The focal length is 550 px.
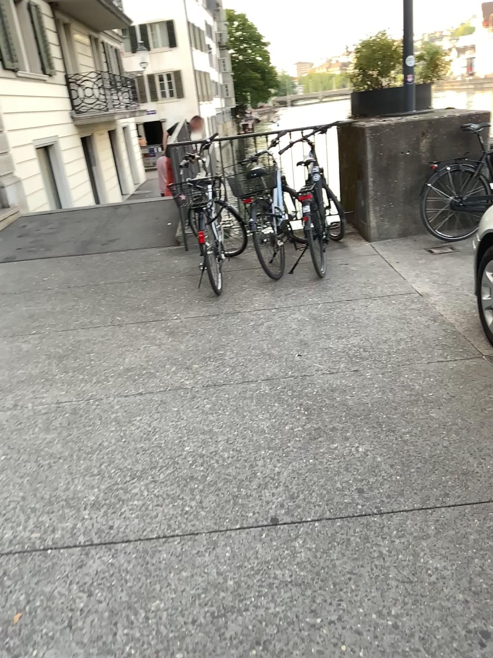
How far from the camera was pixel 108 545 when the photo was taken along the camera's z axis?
2.00 meters

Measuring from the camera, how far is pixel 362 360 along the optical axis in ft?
10.3

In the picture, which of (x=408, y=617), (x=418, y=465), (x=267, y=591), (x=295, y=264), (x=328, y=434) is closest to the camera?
(x=408, y=617)

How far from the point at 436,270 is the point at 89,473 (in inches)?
128

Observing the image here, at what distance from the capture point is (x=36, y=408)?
9.86 feet

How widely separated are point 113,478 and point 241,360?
3.92ft

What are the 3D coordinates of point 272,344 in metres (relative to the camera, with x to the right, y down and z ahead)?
(0.16, 0.11, 3.48)

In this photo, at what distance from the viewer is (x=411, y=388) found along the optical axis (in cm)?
281

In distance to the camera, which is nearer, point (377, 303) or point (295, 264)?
point (377, 303)

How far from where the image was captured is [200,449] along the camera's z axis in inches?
98.1

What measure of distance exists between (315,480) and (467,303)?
2.11m

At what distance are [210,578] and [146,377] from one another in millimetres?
1585

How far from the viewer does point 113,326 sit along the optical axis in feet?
13.4

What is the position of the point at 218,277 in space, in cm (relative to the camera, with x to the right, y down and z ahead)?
(-24, -41, 453)

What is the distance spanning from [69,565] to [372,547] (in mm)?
1056

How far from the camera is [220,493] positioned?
2.20 m

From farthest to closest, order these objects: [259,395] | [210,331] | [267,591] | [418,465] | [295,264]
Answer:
[295,264] → [210,331] → [259,395] → [418,465] → [267,591]

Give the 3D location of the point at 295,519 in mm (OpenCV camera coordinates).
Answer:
(177, 712, 2031)

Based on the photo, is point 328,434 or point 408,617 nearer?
point 408,617

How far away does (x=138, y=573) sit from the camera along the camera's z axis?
6.11 feet

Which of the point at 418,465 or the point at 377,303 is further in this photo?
the point at 377,303

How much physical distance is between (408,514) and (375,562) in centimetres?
27

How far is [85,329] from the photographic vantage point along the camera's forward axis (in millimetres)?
4074
